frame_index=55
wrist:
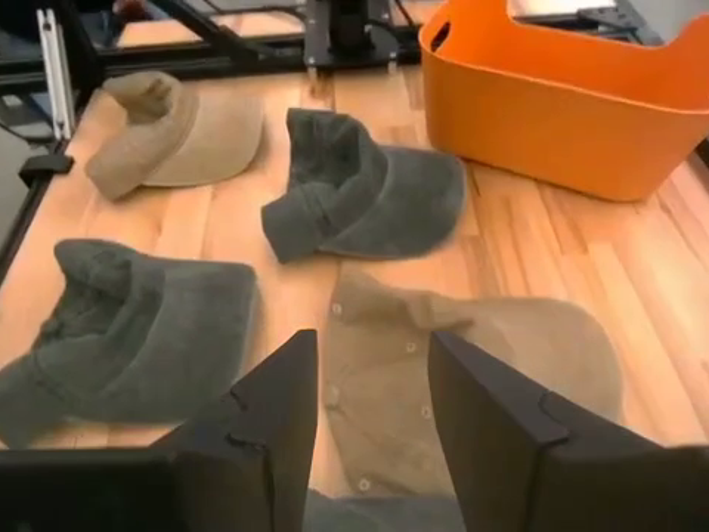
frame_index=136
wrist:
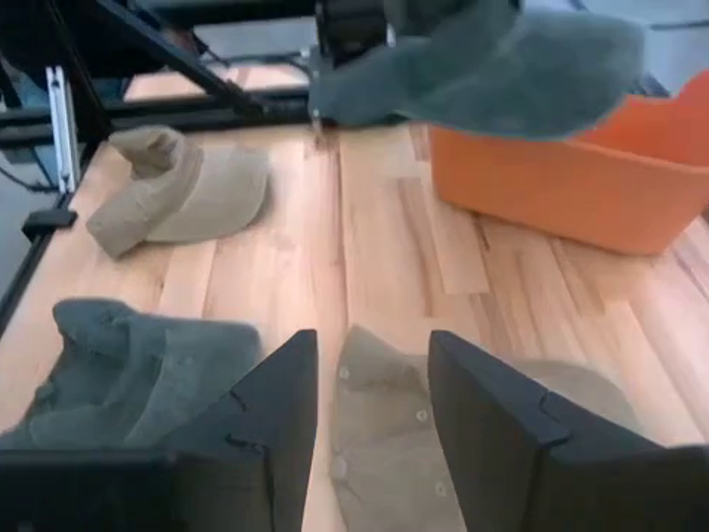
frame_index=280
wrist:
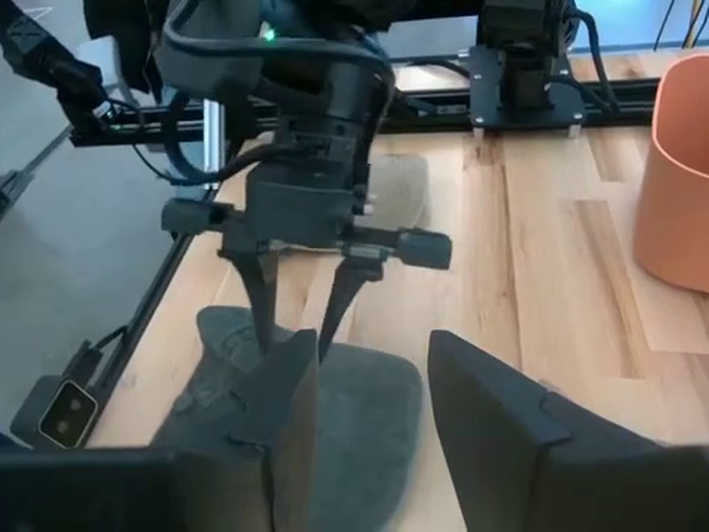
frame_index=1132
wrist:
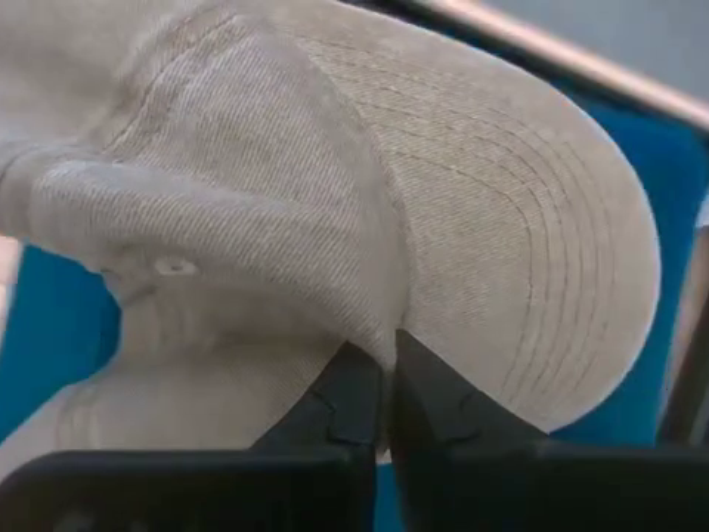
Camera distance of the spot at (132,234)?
Close to 9.8 cm.
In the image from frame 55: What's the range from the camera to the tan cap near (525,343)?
Estimated at 34.6 cm.
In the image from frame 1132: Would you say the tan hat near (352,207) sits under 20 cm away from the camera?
Yes
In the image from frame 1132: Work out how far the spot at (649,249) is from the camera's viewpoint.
It's about 13.6 cm away.
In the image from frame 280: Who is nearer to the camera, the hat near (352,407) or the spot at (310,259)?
Looks like the hat near (352,407).
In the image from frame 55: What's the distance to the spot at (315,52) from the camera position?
Close to 64.3 cm.
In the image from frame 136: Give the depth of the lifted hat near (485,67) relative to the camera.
It's roughly 30.4 cm from the lens.
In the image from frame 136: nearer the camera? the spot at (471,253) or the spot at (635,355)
Going with the spot at (635,355).
